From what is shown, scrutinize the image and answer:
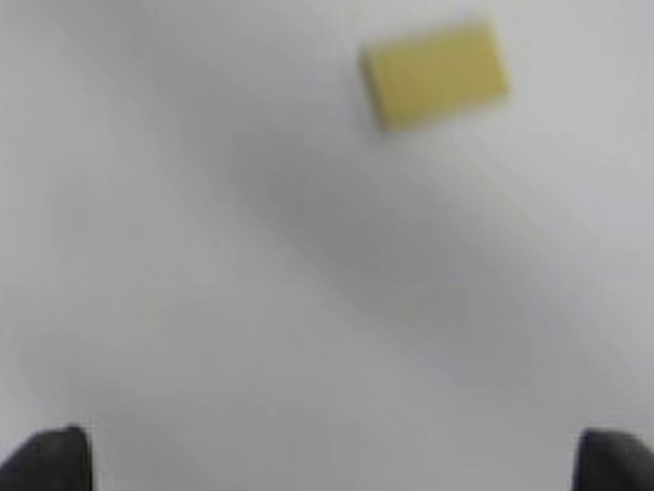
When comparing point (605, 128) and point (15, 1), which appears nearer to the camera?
point (15, 1)

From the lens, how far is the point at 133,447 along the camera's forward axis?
0.895 ft

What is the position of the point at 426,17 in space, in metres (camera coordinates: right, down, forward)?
(0.025, -0.057, 0.287)

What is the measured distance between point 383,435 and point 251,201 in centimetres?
6.5

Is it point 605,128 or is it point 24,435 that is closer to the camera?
point 24,435

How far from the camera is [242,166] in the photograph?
27.8 cm

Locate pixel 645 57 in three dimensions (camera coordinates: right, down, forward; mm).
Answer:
(81, -48, 297)

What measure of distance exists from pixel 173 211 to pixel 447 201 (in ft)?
0.221

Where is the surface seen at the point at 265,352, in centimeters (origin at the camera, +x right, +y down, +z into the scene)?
(-1.5, 2.6, 27.8)

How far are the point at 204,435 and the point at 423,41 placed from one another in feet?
0.357

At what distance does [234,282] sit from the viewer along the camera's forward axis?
27.7 cm

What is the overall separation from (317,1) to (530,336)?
0.321 ft

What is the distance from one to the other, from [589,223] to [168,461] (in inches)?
4.67

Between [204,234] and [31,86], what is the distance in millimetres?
53

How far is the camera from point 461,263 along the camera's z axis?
0.287m

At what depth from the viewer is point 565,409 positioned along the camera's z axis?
29.0cm

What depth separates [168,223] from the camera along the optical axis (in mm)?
275

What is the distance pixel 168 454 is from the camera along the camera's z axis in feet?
0.900

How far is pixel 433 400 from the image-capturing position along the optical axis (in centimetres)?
28.5

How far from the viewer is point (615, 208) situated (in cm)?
29.4
